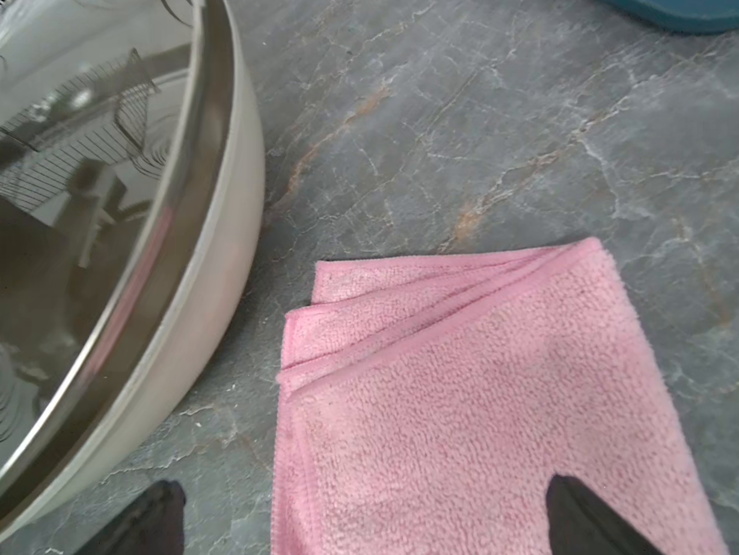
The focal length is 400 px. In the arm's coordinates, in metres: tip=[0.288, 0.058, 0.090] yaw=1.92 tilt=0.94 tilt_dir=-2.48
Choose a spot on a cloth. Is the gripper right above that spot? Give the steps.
Cloth: at (456, 410)
Going straight down, the gripper lands at: (440, 485)
Gap right in the picture ≈ 0.008 m
Gap up in the picture ≈ 0.026 m
Picture right, in the arm's axes = (cos(yaw), sin(yaw)) = (cos(1.92), sin(1.92)) = (-0.342, 0.940)
Picture up, in the arm's axes = (-sin(yaw), cos(yaw)) = (-0.940, -0.342)
Move = gap right × picture right + gap up × picture up = 0.008 × (-0.342, 0.940) + 0.026 × (-0.940, -0.342) = (-0.027, -0.001) m
New position = tip + move = (0.288, 0.058) + (-0.027, -0.001) = (0.261, 0.057) m
Length of the move = √((-0.027)² + (-0.001)²) = 0.027 m
Lined up (within 0.02 m)? 0.027 ≥ 0.02, so no
